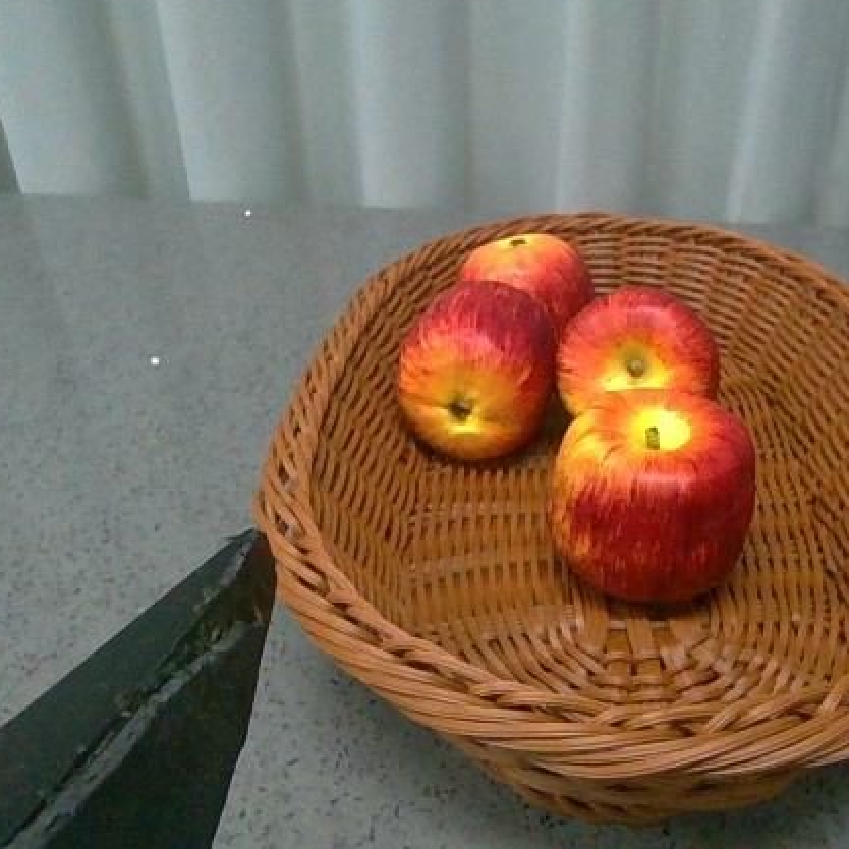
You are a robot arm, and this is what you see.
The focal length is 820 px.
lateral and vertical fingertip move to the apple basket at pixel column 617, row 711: 0 in right and 3 in down
